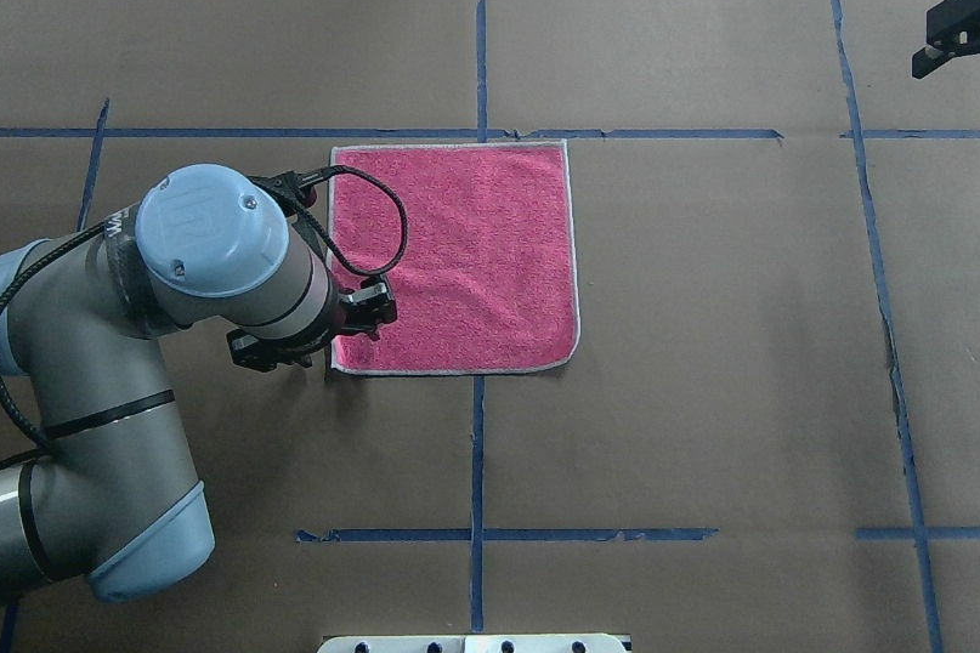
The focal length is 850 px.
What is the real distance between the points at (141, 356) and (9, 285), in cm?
8.4
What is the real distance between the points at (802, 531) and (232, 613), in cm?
50.6
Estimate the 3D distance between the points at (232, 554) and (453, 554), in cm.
19.4
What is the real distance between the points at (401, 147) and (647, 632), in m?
0.516
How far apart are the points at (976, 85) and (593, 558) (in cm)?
65.1
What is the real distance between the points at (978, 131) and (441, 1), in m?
0.596
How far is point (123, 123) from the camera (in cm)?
89.7
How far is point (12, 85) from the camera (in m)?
0.908
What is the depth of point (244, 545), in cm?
75.2
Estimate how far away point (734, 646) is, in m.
0.728
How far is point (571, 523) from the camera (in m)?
0.761
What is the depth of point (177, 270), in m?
0.481
